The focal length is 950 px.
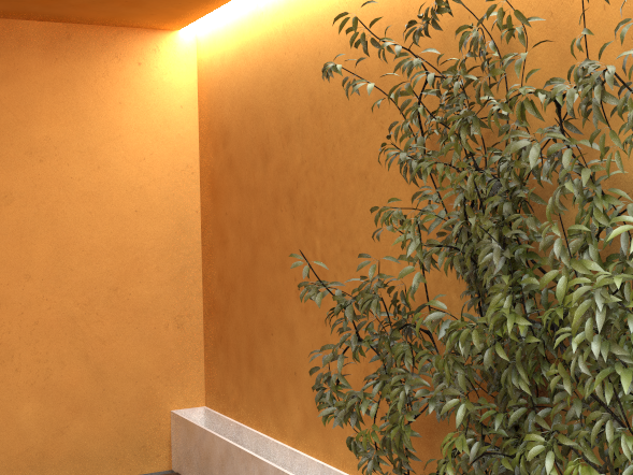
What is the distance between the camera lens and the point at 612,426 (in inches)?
104

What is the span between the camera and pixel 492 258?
3109 millimetres

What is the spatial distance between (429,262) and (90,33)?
12.0 ft

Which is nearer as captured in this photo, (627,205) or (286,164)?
(627,205)

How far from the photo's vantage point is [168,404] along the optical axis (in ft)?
21.4

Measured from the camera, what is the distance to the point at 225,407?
6.32 meters

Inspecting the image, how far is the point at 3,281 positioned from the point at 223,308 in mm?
1394

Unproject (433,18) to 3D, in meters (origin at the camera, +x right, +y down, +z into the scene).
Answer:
(0.45, -0.84, 3.64)

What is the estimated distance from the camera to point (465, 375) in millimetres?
3191

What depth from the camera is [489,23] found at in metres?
3.66

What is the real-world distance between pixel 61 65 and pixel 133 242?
1.25m

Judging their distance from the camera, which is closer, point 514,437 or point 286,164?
point 514,437

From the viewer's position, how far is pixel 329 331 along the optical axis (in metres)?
4.95

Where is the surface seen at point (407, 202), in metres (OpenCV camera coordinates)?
(0.41, -0.16, 4.24)

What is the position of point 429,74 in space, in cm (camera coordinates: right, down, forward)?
(44, -63, 369)

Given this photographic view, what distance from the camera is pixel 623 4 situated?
9.97ft

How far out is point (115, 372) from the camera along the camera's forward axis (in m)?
6.36

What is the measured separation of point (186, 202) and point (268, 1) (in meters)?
1.68

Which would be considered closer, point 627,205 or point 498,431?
point 627,205

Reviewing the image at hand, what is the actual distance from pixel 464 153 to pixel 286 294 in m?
1.87

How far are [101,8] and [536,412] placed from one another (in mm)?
3805

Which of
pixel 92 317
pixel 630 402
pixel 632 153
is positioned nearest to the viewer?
pixel 630 402

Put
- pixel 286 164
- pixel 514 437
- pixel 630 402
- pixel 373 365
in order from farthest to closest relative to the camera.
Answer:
pixel 286 164 → pixel 373 365 → pixel 514 437 → pixel 630 402
